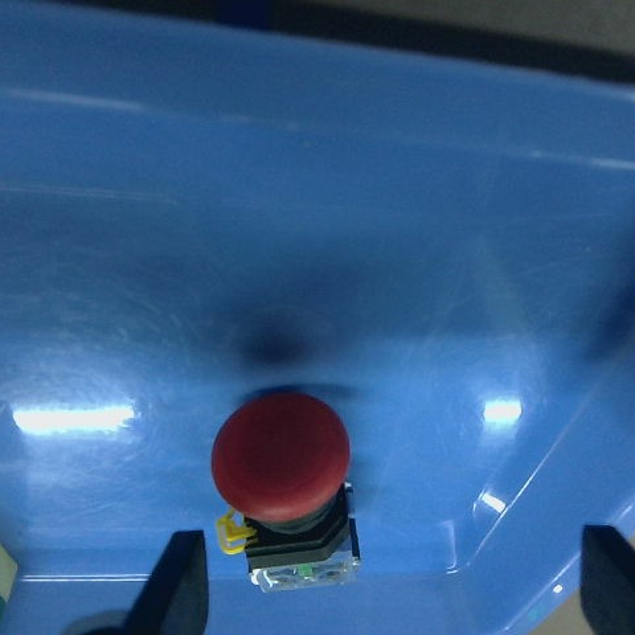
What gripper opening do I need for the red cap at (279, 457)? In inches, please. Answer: Approximately 1.4 inches.
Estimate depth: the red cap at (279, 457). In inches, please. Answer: Approximately 6.1 inches.
